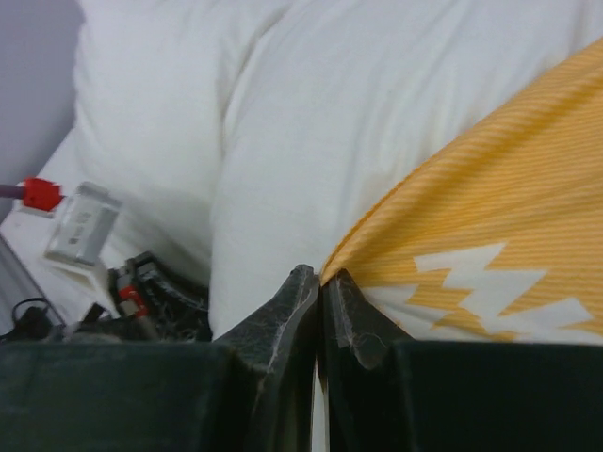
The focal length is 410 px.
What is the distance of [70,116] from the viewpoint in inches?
25.56

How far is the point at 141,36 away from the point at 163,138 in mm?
79

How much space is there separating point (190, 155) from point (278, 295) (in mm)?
190

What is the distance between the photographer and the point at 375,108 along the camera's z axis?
0.641 ft

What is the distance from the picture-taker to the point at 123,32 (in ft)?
0.977

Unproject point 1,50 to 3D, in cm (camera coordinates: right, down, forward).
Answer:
(-38.6, -22.7, 54.6)

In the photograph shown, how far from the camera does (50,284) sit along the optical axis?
55.4cm

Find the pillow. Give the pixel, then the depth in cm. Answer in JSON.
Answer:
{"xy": [288, 132], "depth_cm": 21.8}

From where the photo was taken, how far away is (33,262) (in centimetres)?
58.1

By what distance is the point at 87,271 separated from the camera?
22.8 cm

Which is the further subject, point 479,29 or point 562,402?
point 479,29

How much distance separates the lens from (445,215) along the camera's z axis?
0.517ft

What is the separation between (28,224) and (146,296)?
47.5 cm

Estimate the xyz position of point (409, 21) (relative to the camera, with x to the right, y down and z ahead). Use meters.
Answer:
(0.054, -0.102, 0.199)

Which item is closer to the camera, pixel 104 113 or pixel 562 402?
pixel 562 402

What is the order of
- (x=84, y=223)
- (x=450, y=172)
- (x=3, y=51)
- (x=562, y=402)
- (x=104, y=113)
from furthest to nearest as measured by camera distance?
(x=3, y=51) > (x=104, y=113) > (x=84, y=223) > (x=450, y=172) > (x=562, y=402)

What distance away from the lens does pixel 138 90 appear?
29.0 centimetres

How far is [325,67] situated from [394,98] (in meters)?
0.047
